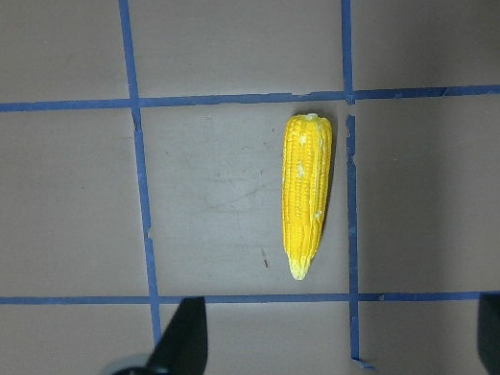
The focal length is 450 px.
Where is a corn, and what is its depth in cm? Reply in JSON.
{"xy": [306, 156], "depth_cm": 44.5}
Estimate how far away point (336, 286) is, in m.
0.52
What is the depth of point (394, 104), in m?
0.48
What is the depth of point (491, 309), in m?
0.13
